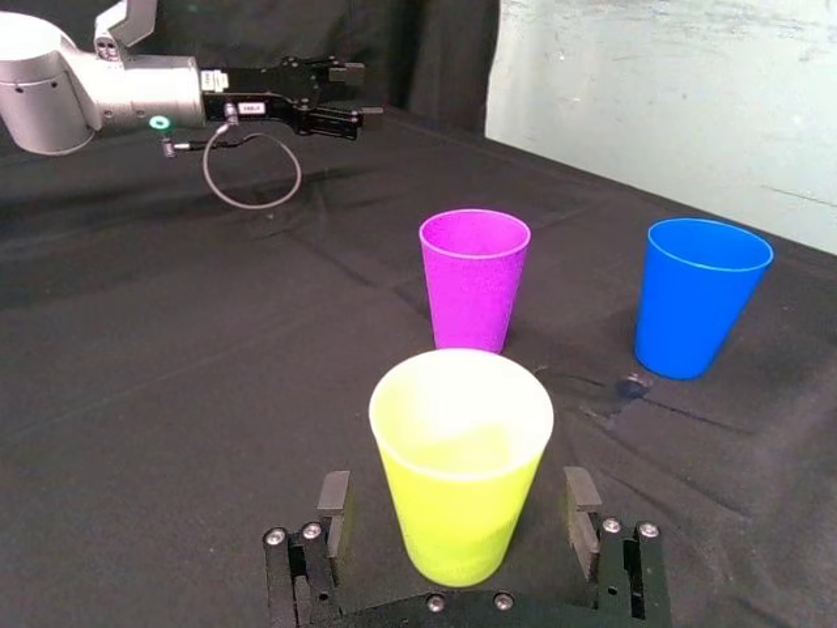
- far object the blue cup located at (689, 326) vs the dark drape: The dark drape
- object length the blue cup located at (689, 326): 9.4 cm
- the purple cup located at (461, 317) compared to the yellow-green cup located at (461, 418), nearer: The yellow-green cup
